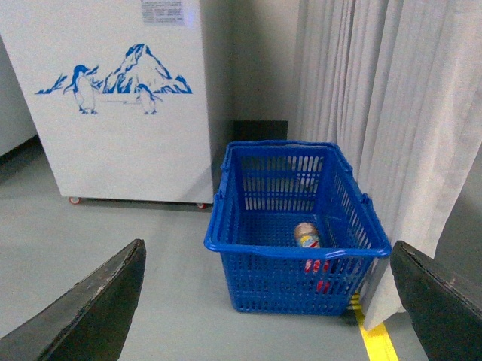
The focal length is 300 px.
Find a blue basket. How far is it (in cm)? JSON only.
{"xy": [280, 184], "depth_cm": 89.0}
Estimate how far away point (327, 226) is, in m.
0.836
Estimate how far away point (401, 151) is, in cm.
50.3
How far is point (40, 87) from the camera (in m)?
0.767
